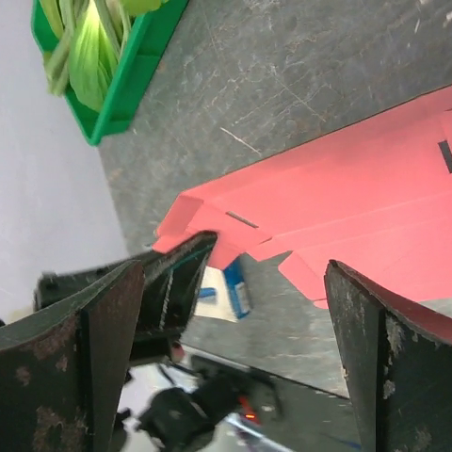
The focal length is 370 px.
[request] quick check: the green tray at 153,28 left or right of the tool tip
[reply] left
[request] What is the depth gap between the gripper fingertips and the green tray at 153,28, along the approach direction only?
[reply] ~36 cm
